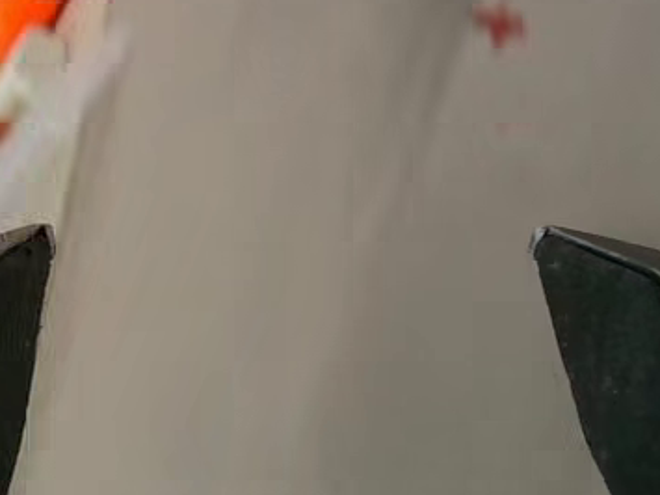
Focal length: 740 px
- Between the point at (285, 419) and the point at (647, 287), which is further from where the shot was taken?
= point at (285, 419)
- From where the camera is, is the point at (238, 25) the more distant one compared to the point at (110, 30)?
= no
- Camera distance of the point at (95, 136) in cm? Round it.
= 30
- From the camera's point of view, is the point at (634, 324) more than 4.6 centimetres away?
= yes
